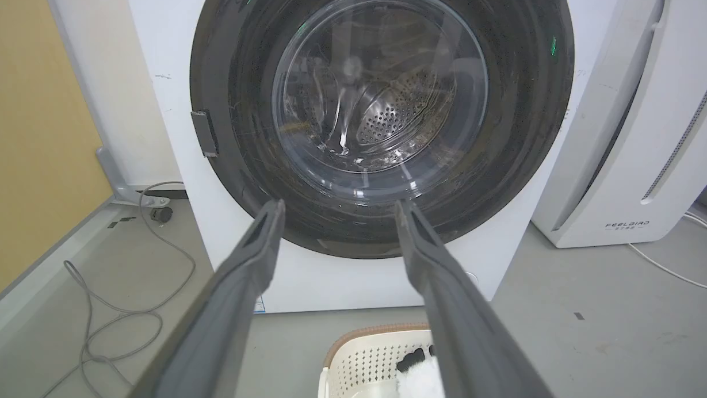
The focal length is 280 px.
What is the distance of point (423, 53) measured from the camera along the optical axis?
39.6 centimetres

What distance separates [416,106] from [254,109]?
25.0cm

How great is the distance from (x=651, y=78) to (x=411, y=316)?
0.721m

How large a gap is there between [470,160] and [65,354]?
3.015 feet

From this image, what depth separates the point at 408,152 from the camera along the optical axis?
49.0 centimetres

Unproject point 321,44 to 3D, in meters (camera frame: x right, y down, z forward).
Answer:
(-0.044, -0.211, 0.374)

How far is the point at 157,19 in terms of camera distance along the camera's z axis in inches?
12.41

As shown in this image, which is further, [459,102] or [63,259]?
[63,259]

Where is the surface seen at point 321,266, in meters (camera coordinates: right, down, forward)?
(-0.066, 0.135, 0.563)

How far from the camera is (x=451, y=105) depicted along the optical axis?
448 mm

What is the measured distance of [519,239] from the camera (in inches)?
22.14

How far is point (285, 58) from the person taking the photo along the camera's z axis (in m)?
0.369

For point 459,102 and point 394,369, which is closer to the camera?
point 459,102

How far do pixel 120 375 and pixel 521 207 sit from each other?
0.853 meters

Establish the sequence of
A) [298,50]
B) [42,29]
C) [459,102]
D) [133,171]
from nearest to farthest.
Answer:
1. [298,50]
2. [459,102]
3. [42,29]
4. [133,171]

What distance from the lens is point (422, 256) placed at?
75 mm

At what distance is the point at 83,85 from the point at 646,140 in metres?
1.531

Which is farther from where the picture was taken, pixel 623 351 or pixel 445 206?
pixel 623 351

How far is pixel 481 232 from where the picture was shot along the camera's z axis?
0.542 meters

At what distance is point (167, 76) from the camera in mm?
346

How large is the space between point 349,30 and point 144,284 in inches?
31.97

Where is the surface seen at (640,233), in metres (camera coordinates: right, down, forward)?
(0.866, 0.106, 0.834)

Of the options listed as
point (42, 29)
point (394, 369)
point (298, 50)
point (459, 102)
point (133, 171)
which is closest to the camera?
point (298, 50)
